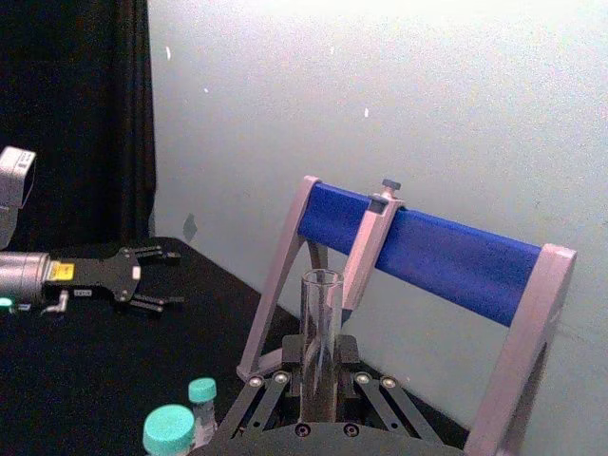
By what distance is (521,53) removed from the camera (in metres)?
0.376

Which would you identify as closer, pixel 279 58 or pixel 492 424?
pixel 492 424

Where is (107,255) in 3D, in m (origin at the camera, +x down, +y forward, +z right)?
(0.059, 0.820, -0.428)

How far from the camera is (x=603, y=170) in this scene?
1.119 ft

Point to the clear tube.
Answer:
(322,332)

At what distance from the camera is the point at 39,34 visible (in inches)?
32.67

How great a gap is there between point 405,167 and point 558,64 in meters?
0.189

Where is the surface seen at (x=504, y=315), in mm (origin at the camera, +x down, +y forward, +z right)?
(70, 298, 163)

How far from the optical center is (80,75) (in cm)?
89.8

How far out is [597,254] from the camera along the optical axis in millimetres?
352

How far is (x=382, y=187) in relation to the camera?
1.694 ft

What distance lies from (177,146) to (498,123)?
0.743 m

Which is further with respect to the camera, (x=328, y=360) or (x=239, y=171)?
(x=239, y=171)

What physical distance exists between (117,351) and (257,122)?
44.3 cm

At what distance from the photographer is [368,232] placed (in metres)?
0.364

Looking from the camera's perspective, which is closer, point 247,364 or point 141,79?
point 247,364

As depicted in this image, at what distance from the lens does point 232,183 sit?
30.50 inches

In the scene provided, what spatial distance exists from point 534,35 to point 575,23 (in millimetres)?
32
